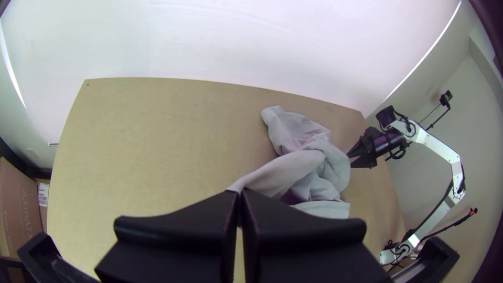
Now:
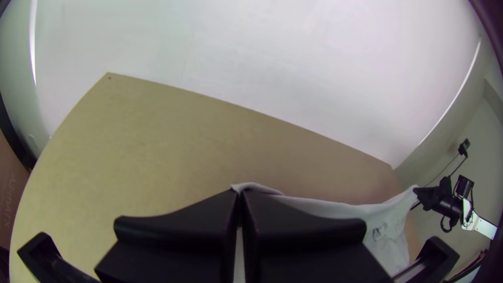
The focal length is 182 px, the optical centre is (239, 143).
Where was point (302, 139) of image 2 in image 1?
[255, 98]
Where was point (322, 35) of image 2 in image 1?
[258, 7]
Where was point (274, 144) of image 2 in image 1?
[226, 108]
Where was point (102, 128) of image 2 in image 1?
[94, 127]
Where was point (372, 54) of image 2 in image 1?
[317, 14]
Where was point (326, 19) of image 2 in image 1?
out of view
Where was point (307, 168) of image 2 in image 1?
[257, 124]
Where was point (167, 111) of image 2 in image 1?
[138, 100]
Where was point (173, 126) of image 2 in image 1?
[144, 111]
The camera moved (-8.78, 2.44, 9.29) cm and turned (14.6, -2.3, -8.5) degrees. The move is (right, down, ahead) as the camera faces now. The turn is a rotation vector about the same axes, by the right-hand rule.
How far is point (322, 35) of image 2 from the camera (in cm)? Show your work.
Match in image 1: (258, 7)
Lens distortion: too large to triangulate
Depth ≈ 33.9 cm
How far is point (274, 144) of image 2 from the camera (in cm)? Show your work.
Match in image 1: (226, 108)
Lens distortion: small
With the camera's turn undone = (226, 108) rotated by (-14.6, 2.3, 8.5) degrees = (235, 154)
Parallax in x = 235 − 274 = -39 px
Pixels from centre = 235 − 239 = -4 px
Depth = (focal length × move right − pixels from centre × move ahead) ÷ parallax = (182 × (-8.78) − (-4) × 9.29) ÷ (-39) = (-1597.96 − (-37.16)) ÷ (-39) = -1560.8 ÷ (-39) = 40.0 cm
